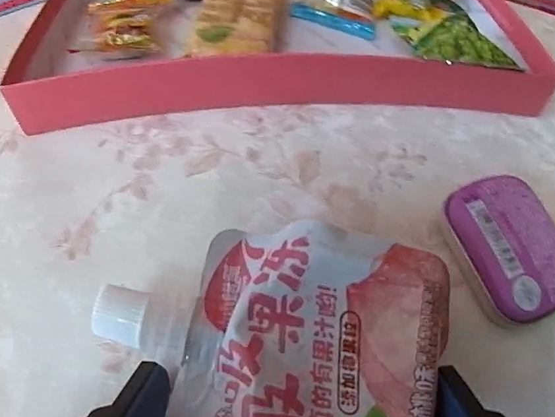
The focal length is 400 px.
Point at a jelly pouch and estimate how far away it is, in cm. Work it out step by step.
Location: (312, 359)
Edges: (186, 339), (437, 370)
Size in the image = sqrt((437 - 186)^2 + (370 - 339)^2) = 253 px
Actual size: about 6.6 cm
Depth = focal length * actual size / size in the image = 400 * 6.6 / 253 = 10.4 cm
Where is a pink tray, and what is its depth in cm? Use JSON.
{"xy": [277, 88], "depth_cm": 16.4}
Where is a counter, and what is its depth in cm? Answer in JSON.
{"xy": [48, 273], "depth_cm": 13.0}
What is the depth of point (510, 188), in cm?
14.4
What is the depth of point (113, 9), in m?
0.171
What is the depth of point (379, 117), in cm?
17.5
